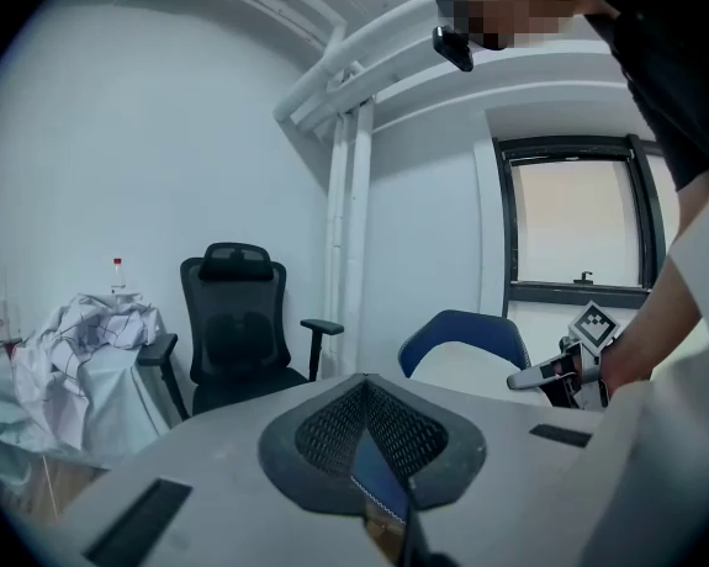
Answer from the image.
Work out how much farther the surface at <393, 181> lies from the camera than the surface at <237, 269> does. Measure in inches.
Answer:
About 7.2in.
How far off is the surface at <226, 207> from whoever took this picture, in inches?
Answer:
Maybe 31.9in.
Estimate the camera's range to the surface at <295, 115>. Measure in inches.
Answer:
That's 40.0in.
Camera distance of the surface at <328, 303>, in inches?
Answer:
39.6in from the camera.
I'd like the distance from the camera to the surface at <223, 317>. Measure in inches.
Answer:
29.0in or so.
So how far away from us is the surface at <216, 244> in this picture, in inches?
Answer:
Roughly 28.1in from the viewpoint.
